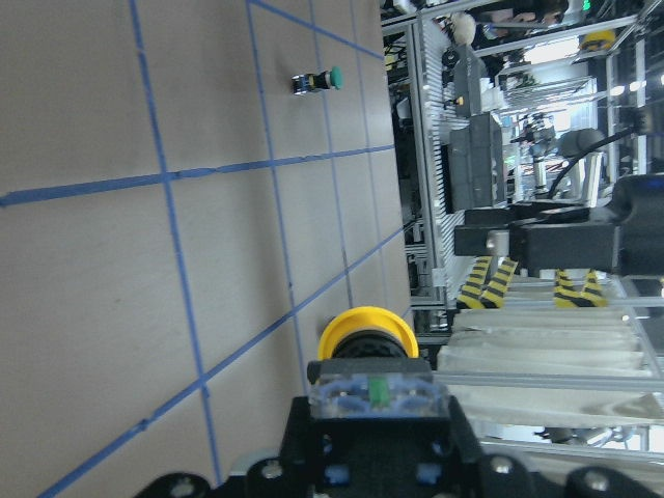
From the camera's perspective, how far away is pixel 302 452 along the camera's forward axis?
0.12 m

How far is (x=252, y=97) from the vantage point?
2.321 feet

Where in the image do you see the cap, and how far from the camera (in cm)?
[366,315], 18.1 cm

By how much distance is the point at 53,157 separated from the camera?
410 mm

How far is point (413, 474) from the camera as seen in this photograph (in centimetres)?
10.9

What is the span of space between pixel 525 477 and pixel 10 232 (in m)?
0.40

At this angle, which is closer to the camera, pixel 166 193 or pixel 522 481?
pixel 522 481

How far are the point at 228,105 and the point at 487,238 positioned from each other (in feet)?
1.45

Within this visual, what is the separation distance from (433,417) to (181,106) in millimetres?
531

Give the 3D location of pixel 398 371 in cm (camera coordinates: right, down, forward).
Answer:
(1.8, 3.5, 13.7)

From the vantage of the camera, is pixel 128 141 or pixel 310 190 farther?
pixel 310 190

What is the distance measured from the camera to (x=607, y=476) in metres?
0.10

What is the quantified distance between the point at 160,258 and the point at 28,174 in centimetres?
16.0

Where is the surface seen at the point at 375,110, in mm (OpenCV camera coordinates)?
(104, -363, 1241)

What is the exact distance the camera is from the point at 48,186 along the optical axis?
40.5cm

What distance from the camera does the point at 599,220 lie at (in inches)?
12.94

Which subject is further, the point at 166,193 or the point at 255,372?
the point at 255,372

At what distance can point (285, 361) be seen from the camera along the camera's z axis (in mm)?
758
